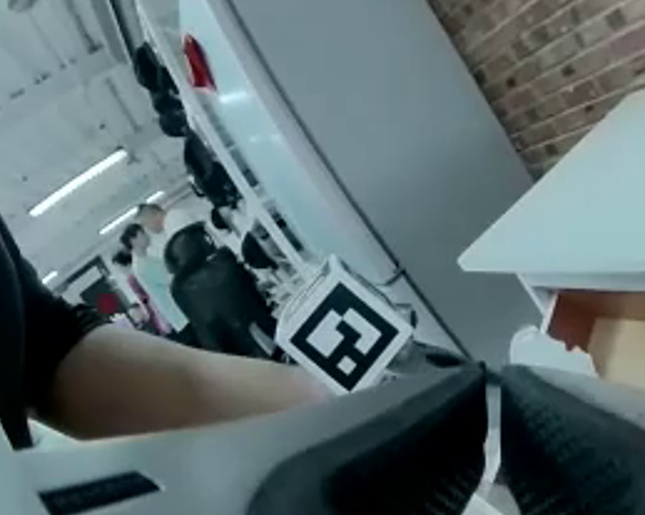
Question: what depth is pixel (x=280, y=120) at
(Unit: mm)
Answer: about 823 millimeters

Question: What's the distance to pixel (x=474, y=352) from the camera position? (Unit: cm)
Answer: about 95 centimeters

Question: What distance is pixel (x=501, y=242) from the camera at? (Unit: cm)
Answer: about 46 centimeters

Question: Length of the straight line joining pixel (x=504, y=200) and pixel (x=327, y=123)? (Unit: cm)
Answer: about 55 centimeters

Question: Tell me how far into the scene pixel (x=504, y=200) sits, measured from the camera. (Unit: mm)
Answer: about 982 millimeters

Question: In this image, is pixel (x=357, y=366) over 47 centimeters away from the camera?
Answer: no

